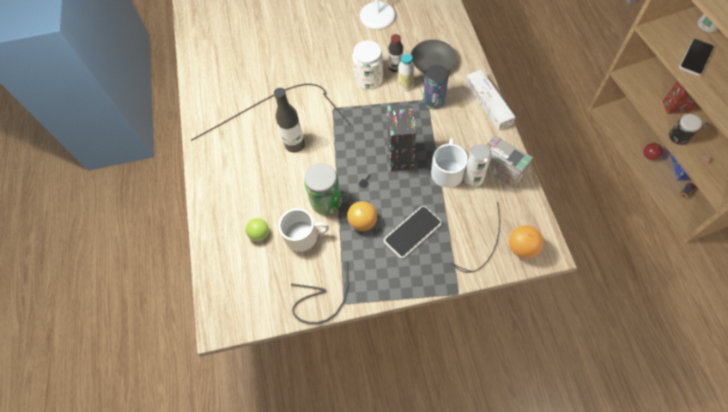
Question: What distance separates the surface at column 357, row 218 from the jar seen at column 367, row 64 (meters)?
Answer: About 0.47 meters.

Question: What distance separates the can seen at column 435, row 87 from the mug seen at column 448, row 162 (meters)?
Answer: About 0.21 meters.

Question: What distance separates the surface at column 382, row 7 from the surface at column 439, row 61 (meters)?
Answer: About 0.28 meters.

